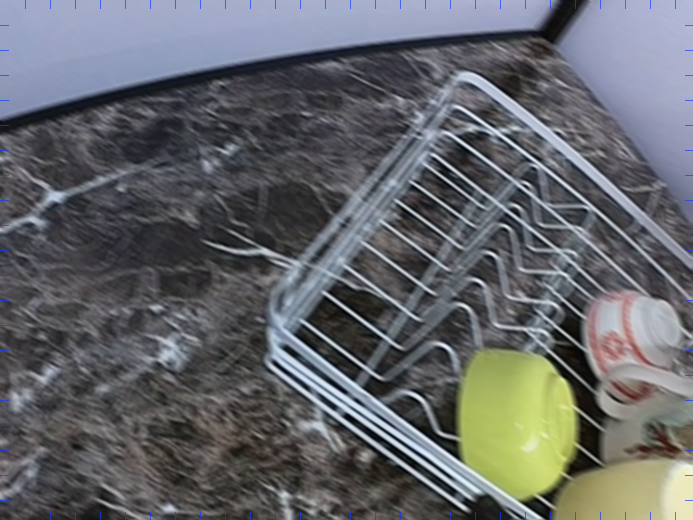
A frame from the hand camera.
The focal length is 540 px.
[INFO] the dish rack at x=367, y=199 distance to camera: 487mm
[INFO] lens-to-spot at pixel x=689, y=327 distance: 568mm
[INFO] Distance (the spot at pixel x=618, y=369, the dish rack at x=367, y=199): 277mm
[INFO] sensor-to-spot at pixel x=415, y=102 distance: 580mm
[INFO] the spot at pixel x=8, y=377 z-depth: 312mm
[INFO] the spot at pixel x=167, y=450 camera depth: 330mm
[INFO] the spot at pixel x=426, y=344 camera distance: 437mm
